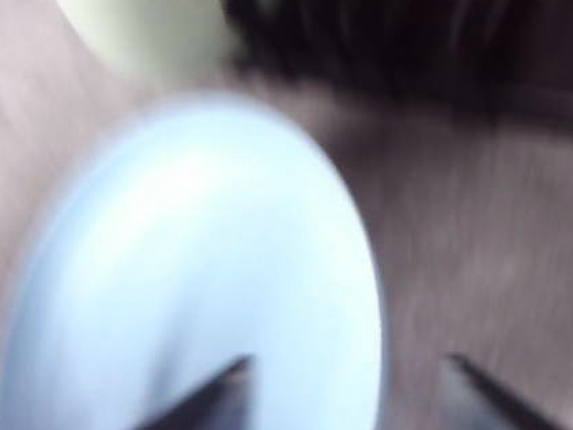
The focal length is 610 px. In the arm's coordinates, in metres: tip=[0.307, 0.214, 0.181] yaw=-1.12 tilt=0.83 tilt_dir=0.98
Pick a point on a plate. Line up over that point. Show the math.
Plate: pixel (192, 336)
Where the gripper would land: (532, 414)
Gap right in the image: about -0.125 m
Gap up in the image: about 0.031 m
Image right, in the arm's axes = (cos(yaw), sin(yaw)) = (cos(-1.12), sin(-1.12)) = (0.436, -0.900)
Image up, in the arm's axes = (-sin(yaw), cos(yaw)) = (0.900, 0.436)
Move = gap right * image right + gap up * image up = -0.125 * (0.436, -0.900) + 0.031 * (0.900, 0.436) = (-0.027, 0.126) m
New position = tip + move = (0.307, 0.214) + (-0.027, 0.126) = (0.280, 0.340) m
Distance to move = sqrt((-0.027)^2 + 0.126^2) = 0.129 m
Lined up to begin with (within 0.02 m)? 0.129 >= 0.02, so no
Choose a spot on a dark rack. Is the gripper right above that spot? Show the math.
Dark rack: pixel (422, 22)
Where the gripper would land: (532, 414)
Gap right in the image: about -0.034 m
Gap up in the image: about 0.205 m
Image right, in the arm's axes = (cos(yaw), sin(yaw)) = (cos(-1.12), sin(-1.12)) = (0.436, -0.900)
Image up, in the arm's axes = (-sin(yaw), cos(yaw)) = (0.900, 0.436)
Move = gap right * image right + gap up * image up = -0.034 * (0.436, -0.900) + 0.205 * (0.900, 0.436) = (0.170, 0.120) m
New position = tip + move = (0.307, 0.214) + (0.170, 0.120) = (0.477, 0.334) m
Distance to move = sqrt(0.170^2 + 0.120^2) = 0.208 m
Lined up (within 0.02 m)? 0.208 >= 0.02, so no
